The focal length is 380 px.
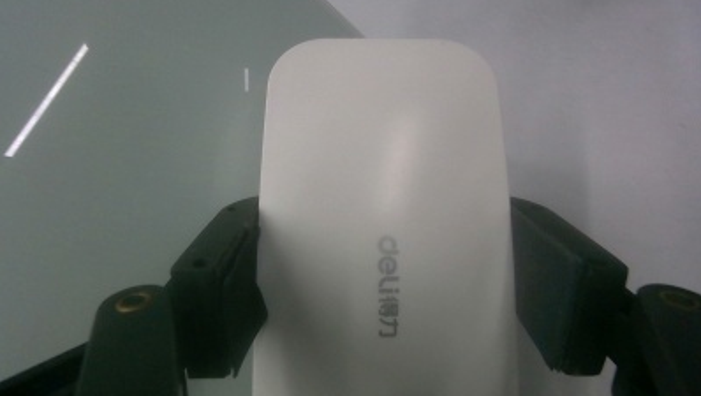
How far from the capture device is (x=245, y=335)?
73 millimetres

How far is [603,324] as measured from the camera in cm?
6.4

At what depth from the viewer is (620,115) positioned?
16.7 cm

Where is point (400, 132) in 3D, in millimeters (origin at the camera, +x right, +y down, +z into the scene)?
(11, -15, 87)

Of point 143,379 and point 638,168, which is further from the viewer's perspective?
point 638,168

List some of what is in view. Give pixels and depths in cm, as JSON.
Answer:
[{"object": "eraser", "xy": [384, 233], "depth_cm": 8.0}]

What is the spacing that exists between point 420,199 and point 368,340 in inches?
1.22

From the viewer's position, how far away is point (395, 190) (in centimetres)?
8.3

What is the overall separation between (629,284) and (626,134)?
0.214 ft

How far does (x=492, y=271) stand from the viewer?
0.080 m

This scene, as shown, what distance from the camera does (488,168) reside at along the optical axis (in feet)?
0.283

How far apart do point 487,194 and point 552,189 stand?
0.097m

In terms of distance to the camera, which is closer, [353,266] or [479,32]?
[353,266]

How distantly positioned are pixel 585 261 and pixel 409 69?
0.055m

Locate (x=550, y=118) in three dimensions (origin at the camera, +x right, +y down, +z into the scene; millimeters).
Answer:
(94, -37, 181)

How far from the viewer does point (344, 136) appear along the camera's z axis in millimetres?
86

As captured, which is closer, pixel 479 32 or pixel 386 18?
pixel 479 32

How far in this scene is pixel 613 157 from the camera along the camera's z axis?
0.521 ft
